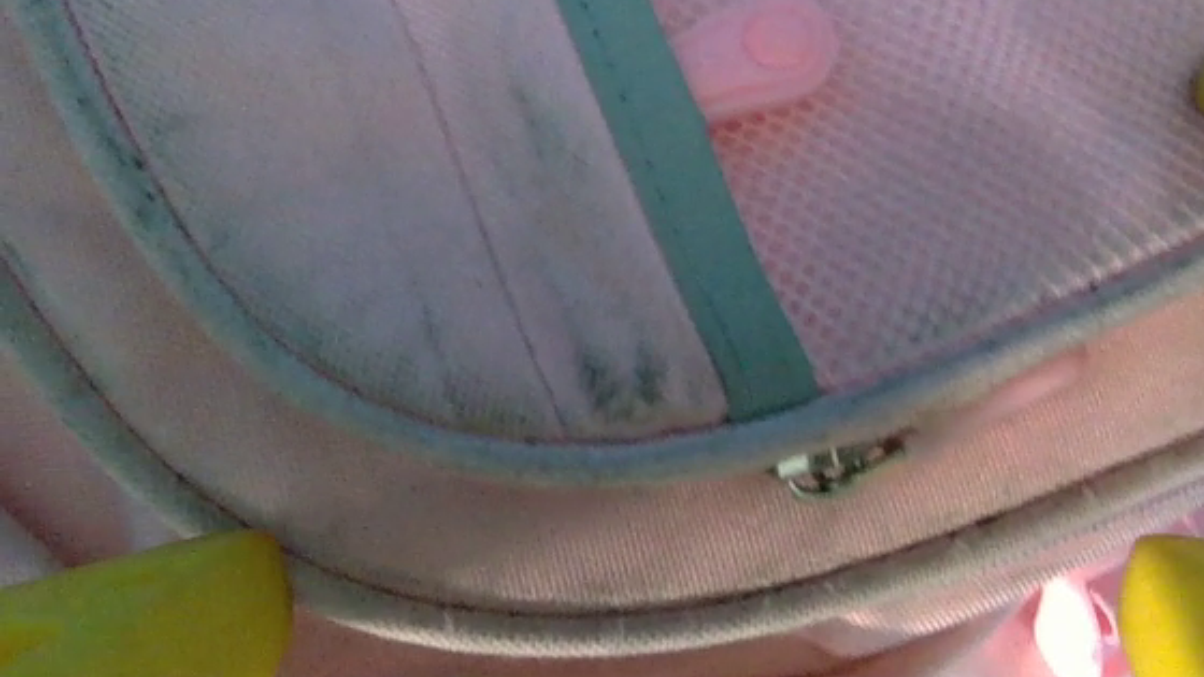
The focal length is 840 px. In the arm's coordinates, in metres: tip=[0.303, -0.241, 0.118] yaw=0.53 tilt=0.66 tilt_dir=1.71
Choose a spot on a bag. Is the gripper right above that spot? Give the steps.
Bag: at (542, 173)
Going straight down, the gripper lands at: (686, 570)
Gap right in the picture ≈ -0.018 m
Gap up in the picture ≈ 0.046 m
Picture right, in the arm's axes = (cos(yaw), sin(yaw)) = (cos(0.53), sin(0.53)) = (0.863, 0.506)
Picture up, in the arm's axes = (-sin(yaw), cos(yaw)) = (-0.506, 0.863)
Move = gap right · picture right + gap up · picture up = -0.018 · (0.863, 0.506) + 0.046 · (-0.506, 0.863) = (-0.039, 0.031) m
Target = tip + move = (0.303, -0.241) + (-0.039, 0.031) = (0.264, -0.210) m
Distance to move = √((-0.039)² + 0.031²) = 0.050 m
Lined up (within 0.02 m)? 0.050 ≥ 0.02, so no
